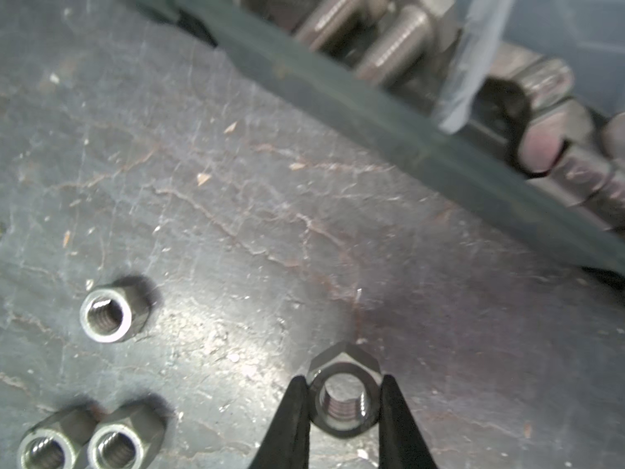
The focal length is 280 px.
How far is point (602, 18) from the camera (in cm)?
8.7
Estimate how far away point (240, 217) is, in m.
0.12
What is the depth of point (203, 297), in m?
0.12
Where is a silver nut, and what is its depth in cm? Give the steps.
Position in the image: (126, 441)
Edge pixels: (104, 419), (147, 466)
Span in pixels = sqrt((147 - 104)^2 + (466 - 419)^2) = 64 px
Actual span: about 2.6 cm
Distance from the camera = focal length * actual span / span in pixels = 280 * 2.6 / 64 = 11.4 cm
